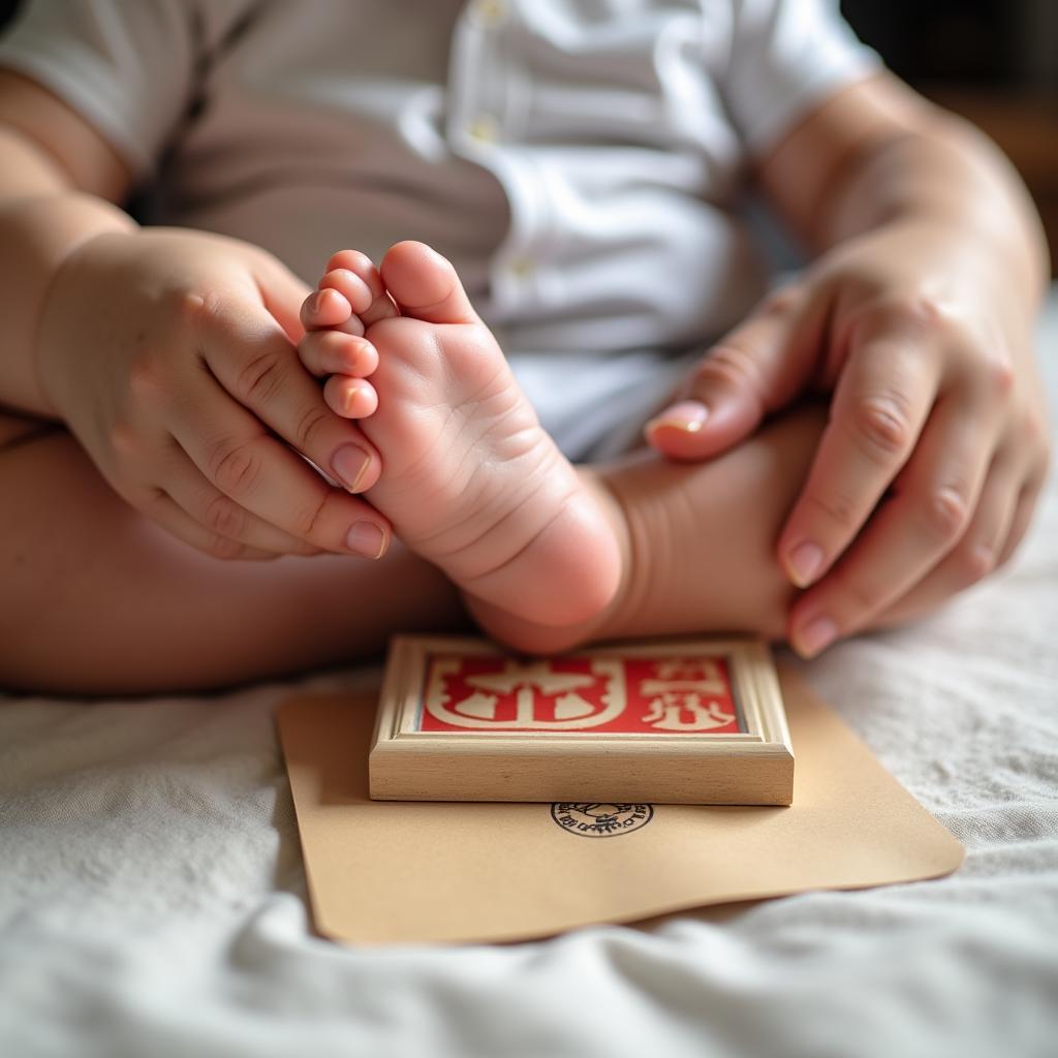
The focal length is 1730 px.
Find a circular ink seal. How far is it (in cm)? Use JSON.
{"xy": [600, 818], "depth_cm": 40.7}
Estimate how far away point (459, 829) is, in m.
0.402
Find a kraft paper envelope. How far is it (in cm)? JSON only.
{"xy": [585, 840], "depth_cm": 39.8}
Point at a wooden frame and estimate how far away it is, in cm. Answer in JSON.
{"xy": [581, 722], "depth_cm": 43.0}
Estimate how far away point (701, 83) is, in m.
0.613
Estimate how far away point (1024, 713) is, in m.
0.454
